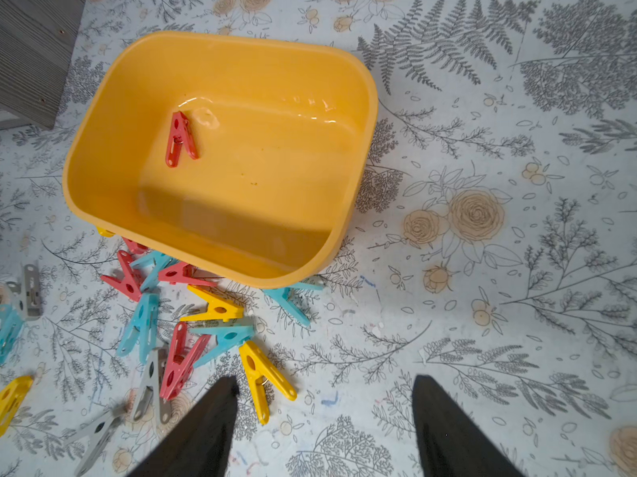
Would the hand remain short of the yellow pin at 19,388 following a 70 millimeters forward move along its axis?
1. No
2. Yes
2. Yes
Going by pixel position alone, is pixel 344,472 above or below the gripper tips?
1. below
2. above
1. below
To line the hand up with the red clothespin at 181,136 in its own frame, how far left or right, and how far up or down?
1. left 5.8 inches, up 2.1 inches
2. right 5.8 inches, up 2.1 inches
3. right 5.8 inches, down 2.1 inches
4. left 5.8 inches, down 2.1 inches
1. left 5.8 inches, up 2.1 inches
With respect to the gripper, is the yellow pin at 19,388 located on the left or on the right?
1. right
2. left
2. left
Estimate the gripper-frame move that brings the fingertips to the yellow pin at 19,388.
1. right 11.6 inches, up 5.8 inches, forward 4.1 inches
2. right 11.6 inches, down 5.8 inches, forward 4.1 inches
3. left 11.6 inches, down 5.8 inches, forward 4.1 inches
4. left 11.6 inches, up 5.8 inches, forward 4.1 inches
3. left 11.6 inches, down 5.8 inches, forward 4.1 inches
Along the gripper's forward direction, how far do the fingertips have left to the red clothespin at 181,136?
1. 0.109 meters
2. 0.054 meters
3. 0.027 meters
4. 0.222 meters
4. 0.222 meters
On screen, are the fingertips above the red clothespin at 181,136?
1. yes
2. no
2. no
